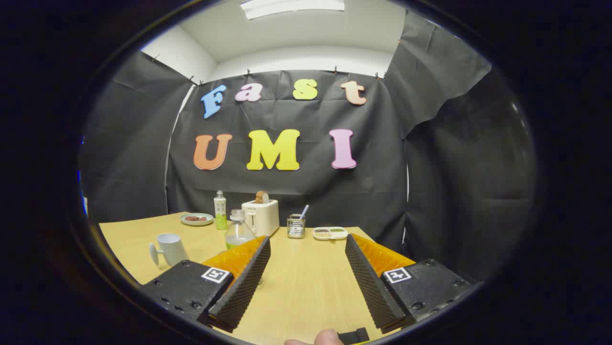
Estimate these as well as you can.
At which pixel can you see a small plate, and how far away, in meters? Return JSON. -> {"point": [197, 219], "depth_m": 0.646}
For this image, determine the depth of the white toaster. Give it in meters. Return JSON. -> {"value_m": 0.606}
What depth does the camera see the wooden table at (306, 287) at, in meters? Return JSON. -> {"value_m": 0.258}
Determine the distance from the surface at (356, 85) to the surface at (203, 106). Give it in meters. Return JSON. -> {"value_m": 1.369}
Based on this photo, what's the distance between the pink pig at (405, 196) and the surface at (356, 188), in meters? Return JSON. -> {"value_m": null}
